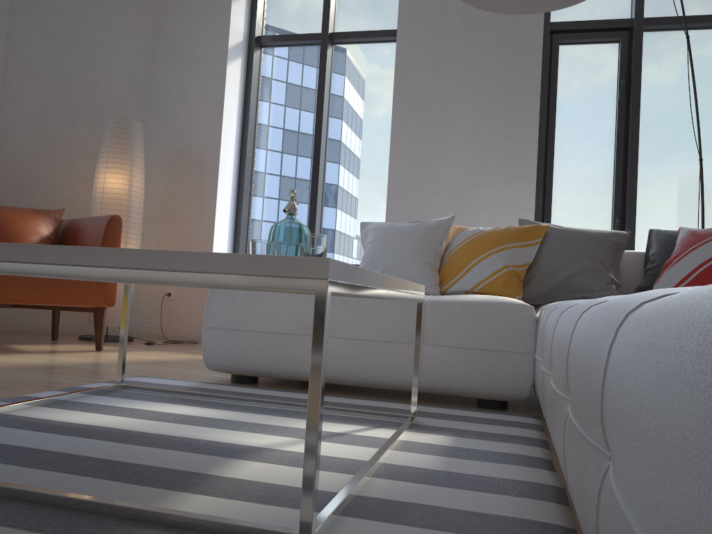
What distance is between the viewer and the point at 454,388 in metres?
2.32

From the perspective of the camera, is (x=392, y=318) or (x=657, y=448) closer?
(x=657, y=448)

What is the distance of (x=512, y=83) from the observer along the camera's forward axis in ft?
13.7

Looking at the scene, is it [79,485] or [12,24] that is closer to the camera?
[79,485]

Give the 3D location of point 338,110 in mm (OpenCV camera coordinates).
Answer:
(-142, -1251, 4940)

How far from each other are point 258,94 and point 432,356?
3.47 m

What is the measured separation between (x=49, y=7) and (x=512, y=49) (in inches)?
131

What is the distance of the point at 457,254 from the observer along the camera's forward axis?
9.87 ft

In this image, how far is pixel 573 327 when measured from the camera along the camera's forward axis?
1083mm

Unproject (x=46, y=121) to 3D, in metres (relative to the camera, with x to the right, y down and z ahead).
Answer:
(-2.24, -1.05, 4.46)

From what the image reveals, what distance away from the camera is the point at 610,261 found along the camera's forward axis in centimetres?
291

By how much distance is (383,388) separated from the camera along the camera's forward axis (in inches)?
95.7

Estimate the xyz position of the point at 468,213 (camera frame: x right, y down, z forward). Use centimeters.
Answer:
(76, -36, 417)

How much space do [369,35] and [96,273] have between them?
427 centimetres

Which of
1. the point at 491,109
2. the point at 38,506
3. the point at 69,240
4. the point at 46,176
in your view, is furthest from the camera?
the point at 46,176

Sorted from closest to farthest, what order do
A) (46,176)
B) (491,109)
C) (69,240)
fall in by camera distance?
1. (69,240)
2. (491,109)
3. (46,176)

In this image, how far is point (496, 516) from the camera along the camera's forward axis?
43.6 inches

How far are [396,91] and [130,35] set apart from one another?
7.05ft

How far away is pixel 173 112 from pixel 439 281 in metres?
2.83

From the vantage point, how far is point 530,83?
4134 mm

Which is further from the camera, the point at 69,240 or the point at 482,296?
the point at 69,240

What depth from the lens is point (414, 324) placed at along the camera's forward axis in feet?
7.75

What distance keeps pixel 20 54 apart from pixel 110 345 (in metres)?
2.23
